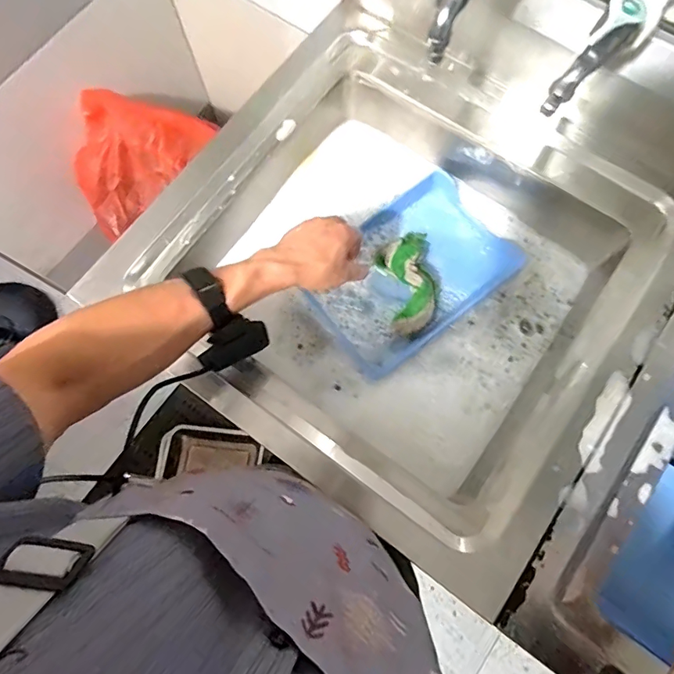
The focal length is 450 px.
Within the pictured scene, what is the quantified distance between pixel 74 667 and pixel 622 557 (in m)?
0.65

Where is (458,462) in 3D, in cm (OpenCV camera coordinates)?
(16.1, 16.6, 59.6)

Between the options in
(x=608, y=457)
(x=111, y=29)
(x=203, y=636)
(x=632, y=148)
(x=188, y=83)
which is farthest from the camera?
(x=188, y=83)

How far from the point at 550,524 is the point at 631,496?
0.10 meters

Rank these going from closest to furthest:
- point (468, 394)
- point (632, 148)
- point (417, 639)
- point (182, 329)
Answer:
point (417, 639) < point (182, 329) < point (468, 394) < point (632, 148)

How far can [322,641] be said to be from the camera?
0.25 meters

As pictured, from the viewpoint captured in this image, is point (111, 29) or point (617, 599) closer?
point (617, 599)

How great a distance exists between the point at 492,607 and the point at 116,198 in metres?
1.00

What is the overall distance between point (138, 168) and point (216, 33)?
0.54 meters

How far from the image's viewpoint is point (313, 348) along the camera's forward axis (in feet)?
2.15

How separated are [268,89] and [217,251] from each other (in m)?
0.24

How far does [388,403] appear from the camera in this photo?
619 mm

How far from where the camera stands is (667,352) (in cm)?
51.8

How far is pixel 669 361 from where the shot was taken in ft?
1.68

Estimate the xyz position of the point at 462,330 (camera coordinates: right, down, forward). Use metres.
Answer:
(0.179, -0.009, 0.644)

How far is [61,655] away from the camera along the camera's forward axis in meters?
0.18

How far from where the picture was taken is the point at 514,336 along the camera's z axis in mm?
651

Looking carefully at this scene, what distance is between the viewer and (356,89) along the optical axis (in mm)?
666

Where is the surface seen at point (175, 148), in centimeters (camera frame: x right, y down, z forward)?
(-33.8, -39.6, 94.6)

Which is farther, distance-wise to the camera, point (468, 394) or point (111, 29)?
point (111, 29)

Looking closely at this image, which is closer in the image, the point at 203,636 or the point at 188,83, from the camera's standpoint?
the point at 203,636

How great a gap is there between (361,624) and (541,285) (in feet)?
1.80

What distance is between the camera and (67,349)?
0.35m
